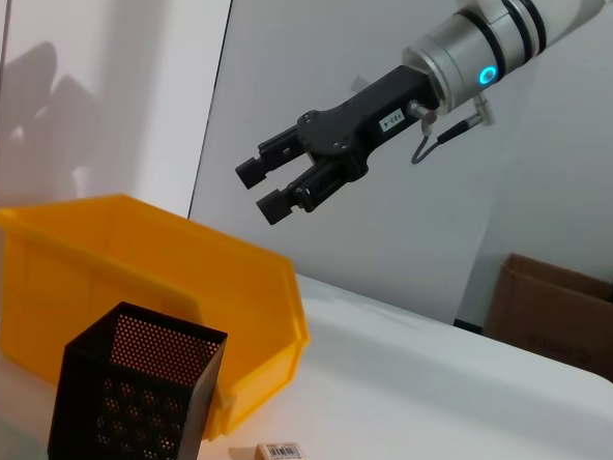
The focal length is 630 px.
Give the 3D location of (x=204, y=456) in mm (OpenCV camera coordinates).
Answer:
(-71, 158, 442)

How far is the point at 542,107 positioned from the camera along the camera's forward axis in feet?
8.441

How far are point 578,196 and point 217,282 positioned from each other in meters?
2.408

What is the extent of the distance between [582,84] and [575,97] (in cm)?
5.6

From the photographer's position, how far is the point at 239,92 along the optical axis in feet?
2.821

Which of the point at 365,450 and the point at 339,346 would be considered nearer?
the point at 365,450

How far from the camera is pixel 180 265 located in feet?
1.810

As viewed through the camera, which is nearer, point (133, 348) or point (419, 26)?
point (133, 348)

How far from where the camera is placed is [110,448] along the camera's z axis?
336mm

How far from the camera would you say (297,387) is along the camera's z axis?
22.27 inches

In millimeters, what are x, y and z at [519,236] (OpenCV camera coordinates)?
(901, 29, 2707)

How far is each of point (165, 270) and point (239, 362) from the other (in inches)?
4.20

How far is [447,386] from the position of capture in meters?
0.645

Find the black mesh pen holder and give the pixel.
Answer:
(134, 406)

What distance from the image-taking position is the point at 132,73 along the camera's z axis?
65.4cm

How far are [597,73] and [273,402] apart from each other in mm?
2408

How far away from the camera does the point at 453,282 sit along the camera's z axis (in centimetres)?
85.5

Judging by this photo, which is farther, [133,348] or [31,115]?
[31,115]
